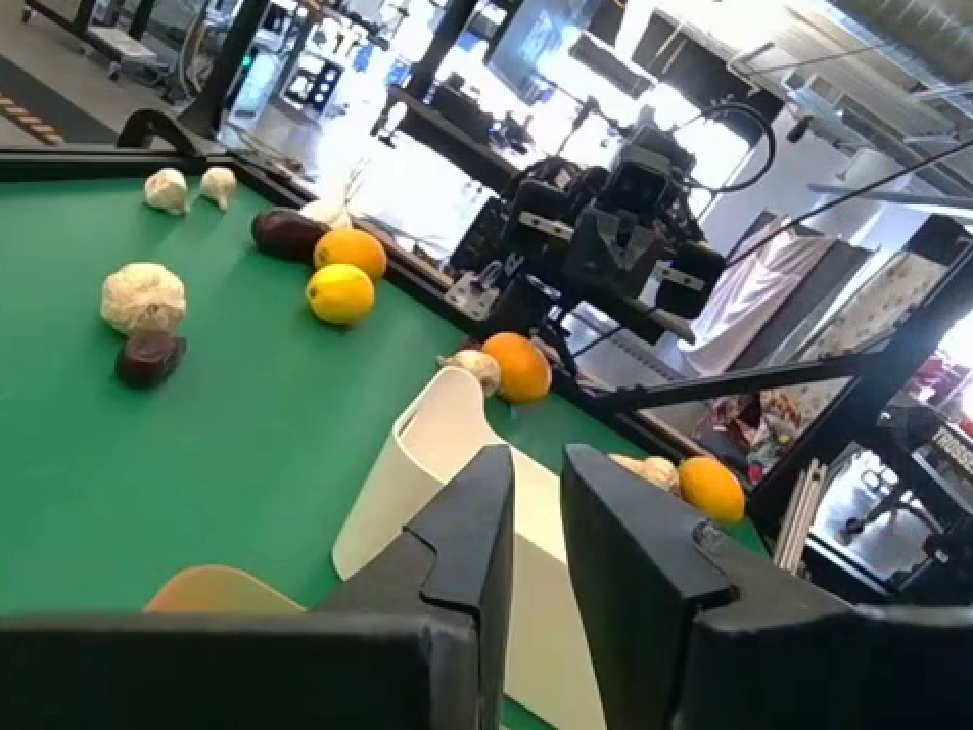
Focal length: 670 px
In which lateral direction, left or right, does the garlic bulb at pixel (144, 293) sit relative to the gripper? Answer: left
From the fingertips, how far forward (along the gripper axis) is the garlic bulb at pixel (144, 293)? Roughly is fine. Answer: 268mm
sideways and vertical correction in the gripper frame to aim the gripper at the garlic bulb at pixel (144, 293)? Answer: left: 198mm, down: 32mm
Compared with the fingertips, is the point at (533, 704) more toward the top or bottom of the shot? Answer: bottom
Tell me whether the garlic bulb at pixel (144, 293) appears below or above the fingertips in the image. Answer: above
